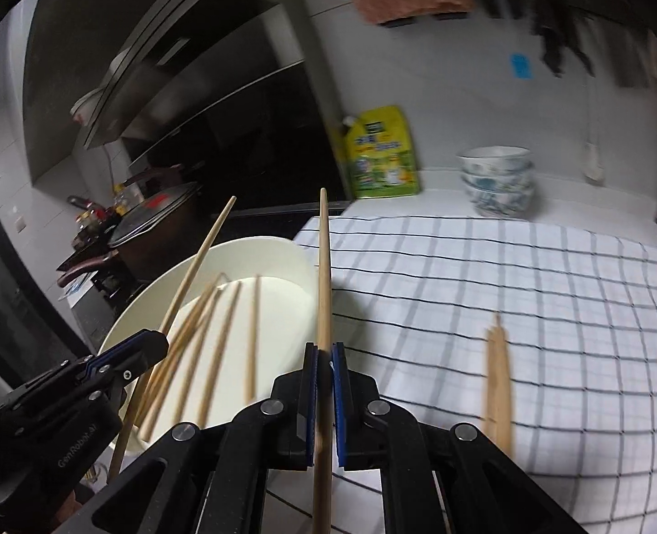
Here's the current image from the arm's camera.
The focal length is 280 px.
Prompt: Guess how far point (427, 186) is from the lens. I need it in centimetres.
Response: 50.2 cm

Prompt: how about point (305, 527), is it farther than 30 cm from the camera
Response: no

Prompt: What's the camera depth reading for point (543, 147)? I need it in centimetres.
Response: 34.4 cm

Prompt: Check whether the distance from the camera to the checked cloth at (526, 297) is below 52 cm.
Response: yes

